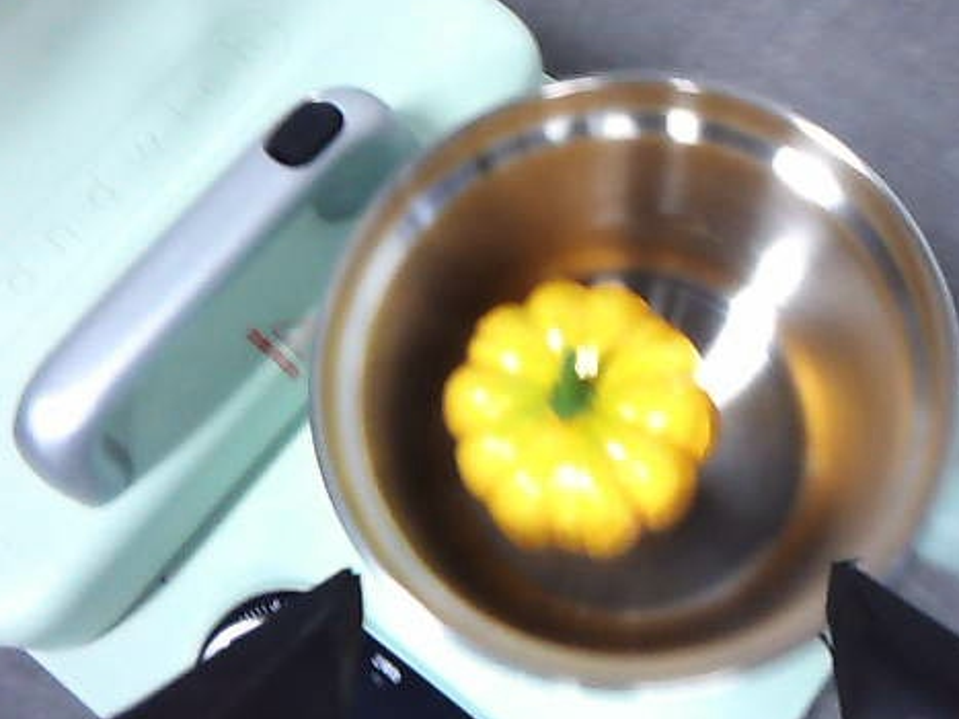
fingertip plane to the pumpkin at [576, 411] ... 127 millimeters.
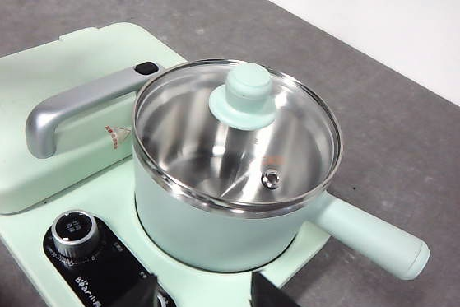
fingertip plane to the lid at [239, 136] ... 160 millimeters.
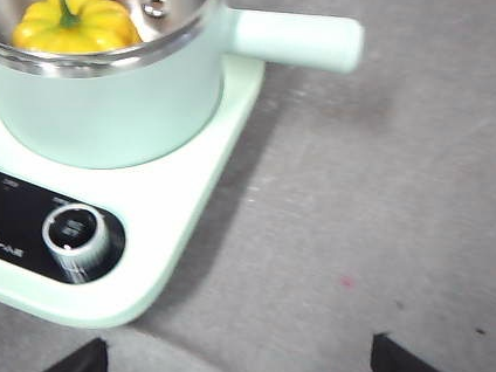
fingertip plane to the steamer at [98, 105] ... 181 millimeters.
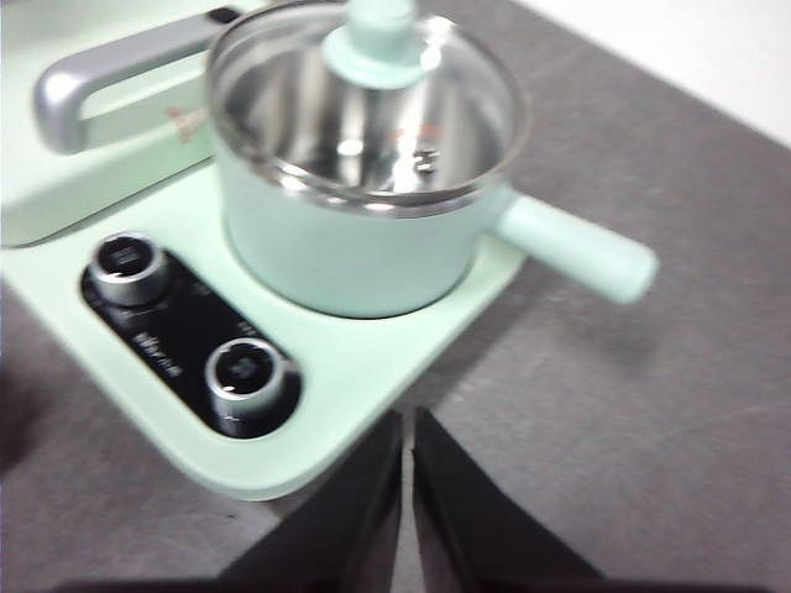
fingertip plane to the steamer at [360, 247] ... 138 millimeters.
